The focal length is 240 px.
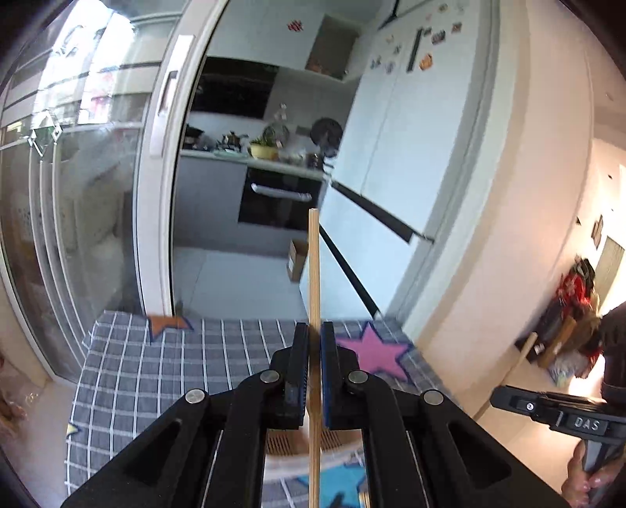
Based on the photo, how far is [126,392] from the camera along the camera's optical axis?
0.26 meters

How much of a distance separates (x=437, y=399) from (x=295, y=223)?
193.5 cm

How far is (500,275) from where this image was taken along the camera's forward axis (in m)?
0.48

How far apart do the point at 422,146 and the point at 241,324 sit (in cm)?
70.0

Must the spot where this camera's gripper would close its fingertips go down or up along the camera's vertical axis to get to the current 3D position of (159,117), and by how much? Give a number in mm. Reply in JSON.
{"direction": "up", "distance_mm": 272}

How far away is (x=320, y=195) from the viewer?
1.87 m

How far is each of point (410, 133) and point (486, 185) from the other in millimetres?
375

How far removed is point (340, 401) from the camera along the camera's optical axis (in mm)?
73

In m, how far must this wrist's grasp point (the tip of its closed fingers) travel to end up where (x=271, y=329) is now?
0.41

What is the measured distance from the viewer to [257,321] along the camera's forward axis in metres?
0.52

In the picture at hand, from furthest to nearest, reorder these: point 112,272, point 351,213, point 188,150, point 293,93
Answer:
point 293,93, point 188,150, point 351,213, point 112,272

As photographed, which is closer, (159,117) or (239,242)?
(159,117)

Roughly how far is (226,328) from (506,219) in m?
0.70

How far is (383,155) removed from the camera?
82.5cm

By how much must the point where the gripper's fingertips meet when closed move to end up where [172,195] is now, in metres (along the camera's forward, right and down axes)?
(0.220, -0.245, -0.159)

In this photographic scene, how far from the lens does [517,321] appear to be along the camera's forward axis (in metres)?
0.71

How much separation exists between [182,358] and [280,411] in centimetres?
39.9

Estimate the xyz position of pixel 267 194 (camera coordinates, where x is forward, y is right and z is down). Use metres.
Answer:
(1.720, -0.360, -0.548)

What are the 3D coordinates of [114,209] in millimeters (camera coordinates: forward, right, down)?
(350, -405, -117)

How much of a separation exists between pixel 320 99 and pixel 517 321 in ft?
7.52

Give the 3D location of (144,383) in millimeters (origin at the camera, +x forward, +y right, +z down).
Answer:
(295, -286, 195)

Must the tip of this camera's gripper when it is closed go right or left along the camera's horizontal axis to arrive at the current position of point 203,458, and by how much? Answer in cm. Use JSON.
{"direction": "left", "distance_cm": 3.1}

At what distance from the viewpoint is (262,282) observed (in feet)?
5.53

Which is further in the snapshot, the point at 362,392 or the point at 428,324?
the point at 428,324

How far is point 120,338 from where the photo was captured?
0.35 metres

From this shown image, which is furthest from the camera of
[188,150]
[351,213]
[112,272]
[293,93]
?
[293,93]

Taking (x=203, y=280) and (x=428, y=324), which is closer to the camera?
(x=428, y=324)
